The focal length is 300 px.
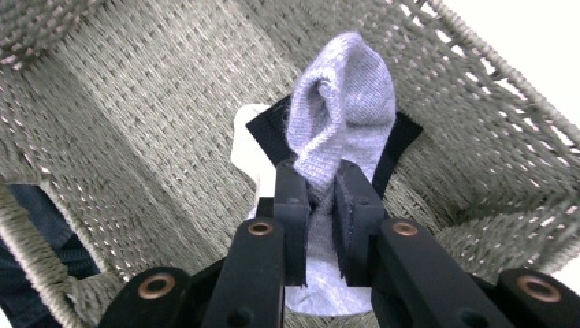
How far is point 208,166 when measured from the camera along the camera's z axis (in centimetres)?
27.2

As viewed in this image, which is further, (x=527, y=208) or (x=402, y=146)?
(x=402, y=146)

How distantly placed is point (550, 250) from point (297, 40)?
0.777ft

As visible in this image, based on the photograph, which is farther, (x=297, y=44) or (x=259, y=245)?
(x=297, y=44)

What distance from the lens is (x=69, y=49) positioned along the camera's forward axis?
0.292m

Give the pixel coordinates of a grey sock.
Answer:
[342, 111]

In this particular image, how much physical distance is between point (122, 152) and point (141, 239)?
0.084m

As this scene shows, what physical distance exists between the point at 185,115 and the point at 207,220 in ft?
0.327

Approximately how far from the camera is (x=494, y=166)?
20.6 centimetres

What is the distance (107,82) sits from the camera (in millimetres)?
286

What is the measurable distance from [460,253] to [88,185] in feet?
0.967

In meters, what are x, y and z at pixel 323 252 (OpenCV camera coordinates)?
(0.012, 0.032, 0.106)

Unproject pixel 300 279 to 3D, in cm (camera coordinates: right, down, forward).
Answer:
(0.3, 3.2, 8.3)

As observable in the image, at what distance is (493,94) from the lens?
162 millimetres

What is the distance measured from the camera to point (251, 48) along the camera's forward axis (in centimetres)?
27.8

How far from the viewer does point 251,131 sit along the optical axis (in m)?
0.238

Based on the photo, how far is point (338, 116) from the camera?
8.6 centimetres

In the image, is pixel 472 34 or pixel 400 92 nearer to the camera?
pixel 472 34
